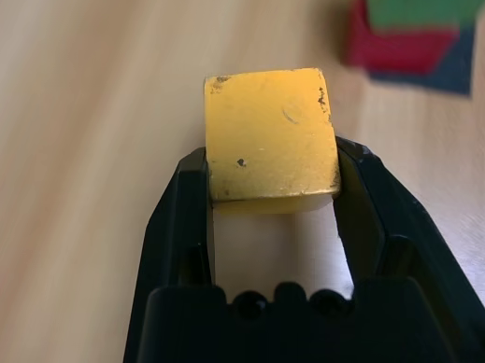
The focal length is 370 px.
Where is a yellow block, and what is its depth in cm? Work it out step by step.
Position in the image: (271, 146)
Opposite edges: (207, 149), (334, 136)
Size in pixels = √((334 − 207)² + (149 − 136)²) = 128 px
True size ≈ 4.0 cm
Distance = focal length × true size ÷ size in pixels = 370 × 4.0 ÷ 128 = 11.6 cm
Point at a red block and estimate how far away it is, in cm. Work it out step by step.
Position in the image: (410, 52)
Opposite edges: (350, 22), (439, 63)
Size in pixels = √((439 − 350)² + (63 − 22)²) = 98 px
True size ≈ 4.7 cm
Distance = focal length × true size ÷ size in pixels = 370 × 4.7 ÷ 98 = 17.7 cm
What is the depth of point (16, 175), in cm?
20.0
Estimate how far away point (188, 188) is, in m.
0.101
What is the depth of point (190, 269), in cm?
8.4
